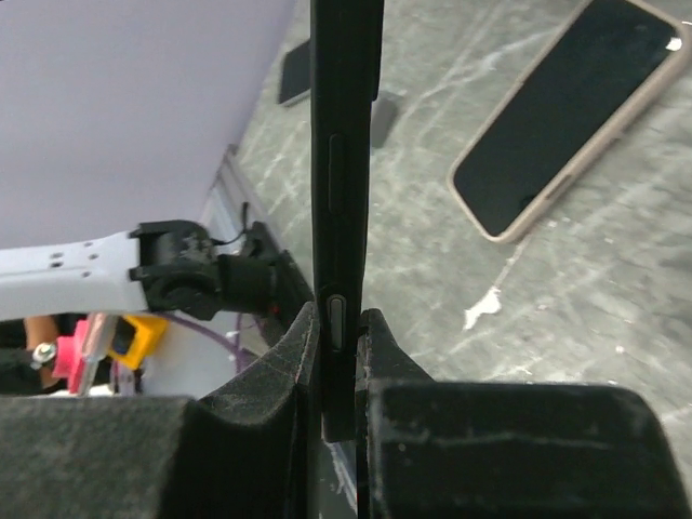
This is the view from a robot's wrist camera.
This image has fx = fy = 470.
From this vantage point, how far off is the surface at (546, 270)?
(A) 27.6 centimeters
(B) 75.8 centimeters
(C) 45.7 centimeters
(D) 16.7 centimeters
A
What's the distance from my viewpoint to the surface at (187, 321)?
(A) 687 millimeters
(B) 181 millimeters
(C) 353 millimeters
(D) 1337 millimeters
A
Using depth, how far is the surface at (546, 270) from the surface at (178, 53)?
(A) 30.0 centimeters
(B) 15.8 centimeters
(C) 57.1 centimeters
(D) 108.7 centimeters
C
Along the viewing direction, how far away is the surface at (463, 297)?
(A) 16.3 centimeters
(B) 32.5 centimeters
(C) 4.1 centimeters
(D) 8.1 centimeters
B
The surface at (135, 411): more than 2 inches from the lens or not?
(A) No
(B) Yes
A
